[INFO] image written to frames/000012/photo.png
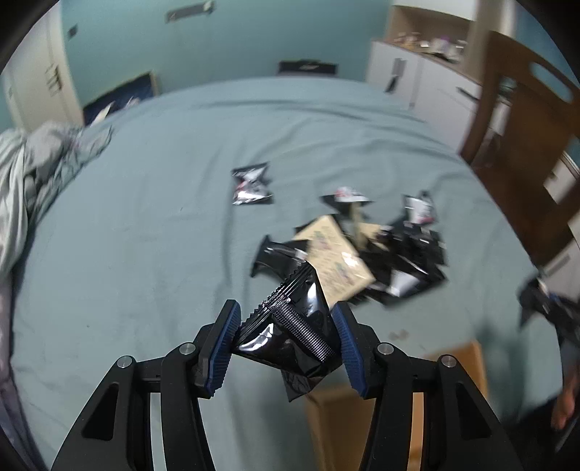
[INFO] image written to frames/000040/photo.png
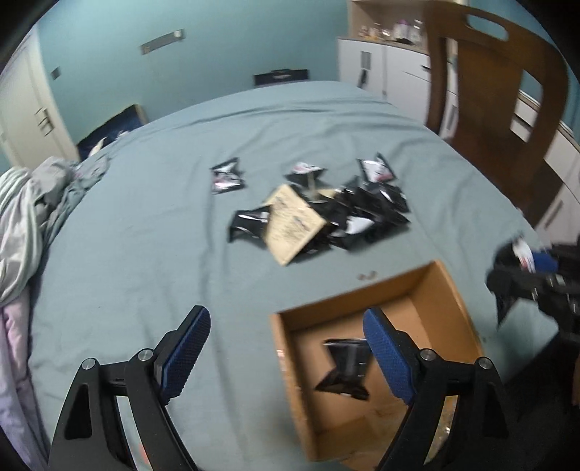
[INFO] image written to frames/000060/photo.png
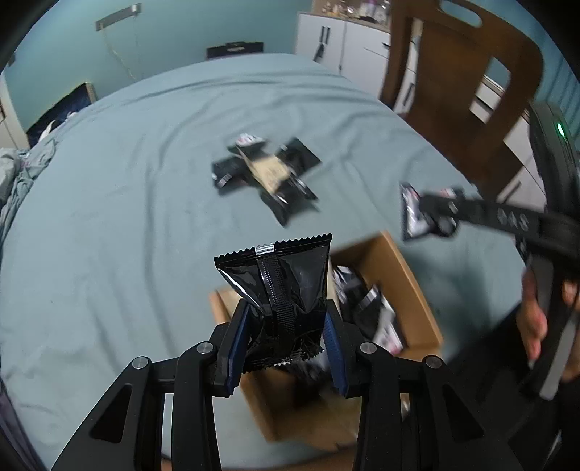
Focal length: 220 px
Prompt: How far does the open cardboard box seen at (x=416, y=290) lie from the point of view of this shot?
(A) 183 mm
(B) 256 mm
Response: (A)

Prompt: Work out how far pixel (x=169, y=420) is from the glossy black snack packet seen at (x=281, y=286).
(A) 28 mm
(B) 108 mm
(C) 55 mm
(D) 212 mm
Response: (D)

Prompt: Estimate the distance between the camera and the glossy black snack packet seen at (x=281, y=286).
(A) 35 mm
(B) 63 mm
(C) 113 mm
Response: (C)

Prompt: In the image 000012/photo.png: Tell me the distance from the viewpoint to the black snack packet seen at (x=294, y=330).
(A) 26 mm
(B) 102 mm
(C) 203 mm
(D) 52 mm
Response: (B)

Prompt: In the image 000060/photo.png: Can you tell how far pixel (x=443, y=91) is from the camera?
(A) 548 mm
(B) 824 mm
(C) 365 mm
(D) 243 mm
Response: (C)

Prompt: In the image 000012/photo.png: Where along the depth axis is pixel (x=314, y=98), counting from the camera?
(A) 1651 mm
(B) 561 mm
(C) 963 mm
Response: (B)

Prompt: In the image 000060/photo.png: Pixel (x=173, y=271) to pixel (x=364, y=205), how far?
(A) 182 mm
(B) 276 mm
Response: (B)

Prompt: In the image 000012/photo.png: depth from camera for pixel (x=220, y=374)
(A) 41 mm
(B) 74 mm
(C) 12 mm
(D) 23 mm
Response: (B)

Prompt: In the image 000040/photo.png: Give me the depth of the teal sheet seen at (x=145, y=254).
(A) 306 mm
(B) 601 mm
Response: (A)

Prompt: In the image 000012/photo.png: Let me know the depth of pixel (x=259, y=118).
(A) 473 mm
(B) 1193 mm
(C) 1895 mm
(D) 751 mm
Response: (A)

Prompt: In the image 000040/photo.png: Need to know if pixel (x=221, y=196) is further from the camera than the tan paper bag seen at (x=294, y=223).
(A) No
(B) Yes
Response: (B)

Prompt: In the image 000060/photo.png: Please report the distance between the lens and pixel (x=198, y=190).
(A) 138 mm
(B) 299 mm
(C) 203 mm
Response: (B)

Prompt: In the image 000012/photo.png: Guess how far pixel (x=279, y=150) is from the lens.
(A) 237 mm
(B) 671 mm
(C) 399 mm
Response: (C)

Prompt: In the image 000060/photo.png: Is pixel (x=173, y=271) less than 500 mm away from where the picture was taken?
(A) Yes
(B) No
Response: (A)

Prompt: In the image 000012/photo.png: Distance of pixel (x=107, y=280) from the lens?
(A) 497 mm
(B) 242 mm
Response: (B)

